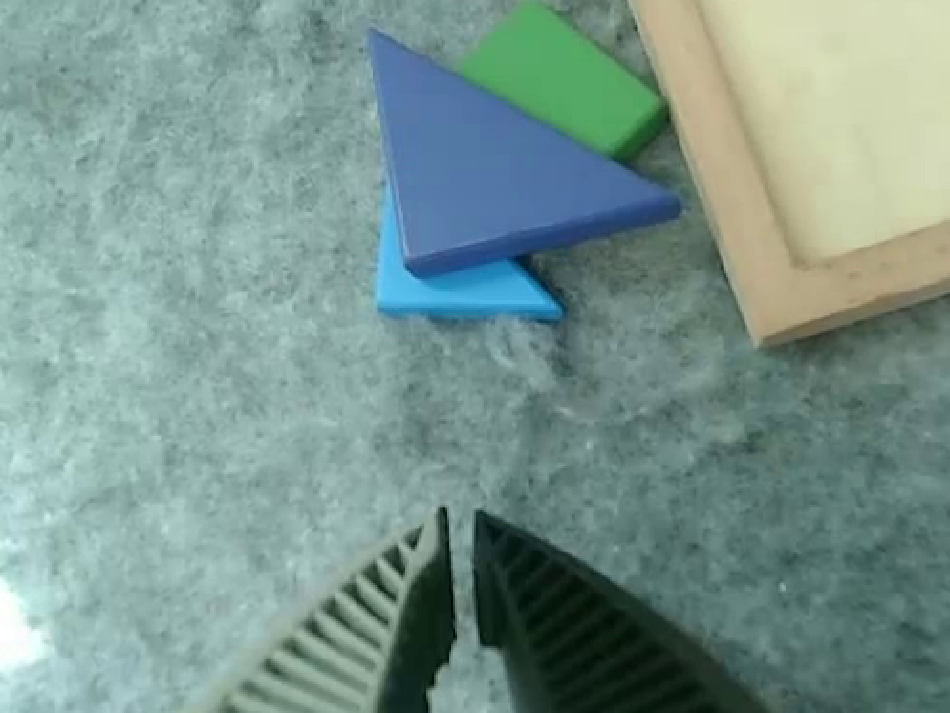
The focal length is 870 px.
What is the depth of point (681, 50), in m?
0.153
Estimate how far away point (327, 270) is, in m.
0.166
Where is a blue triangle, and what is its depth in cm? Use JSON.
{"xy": [492, 184], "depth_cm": 14.2}
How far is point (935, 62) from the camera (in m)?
0.150
